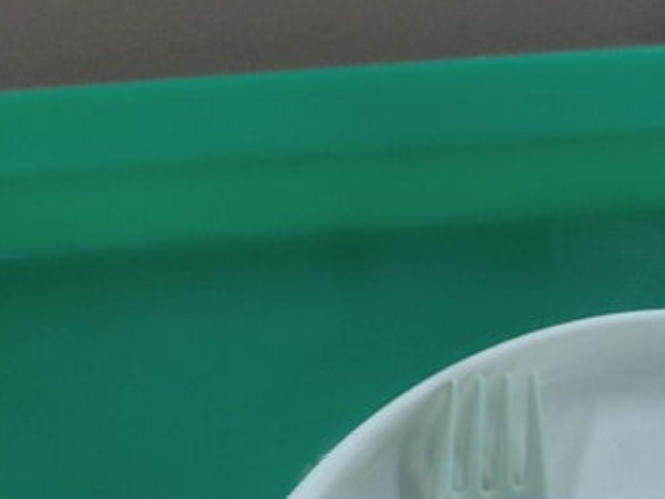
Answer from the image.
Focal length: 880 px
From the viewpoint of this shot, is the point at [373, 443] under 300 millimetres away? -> Yes
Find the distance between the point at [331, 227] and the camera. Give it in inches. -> About 7.1 inches.
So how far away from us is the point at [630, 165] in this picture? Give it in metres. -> Roughly 0.167 metres from the viewpoint.
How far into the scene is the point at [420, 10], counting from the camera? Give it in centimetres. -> The depth is 18.4 centimetres.
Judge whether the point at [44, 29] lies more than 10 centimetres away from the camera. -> Yes
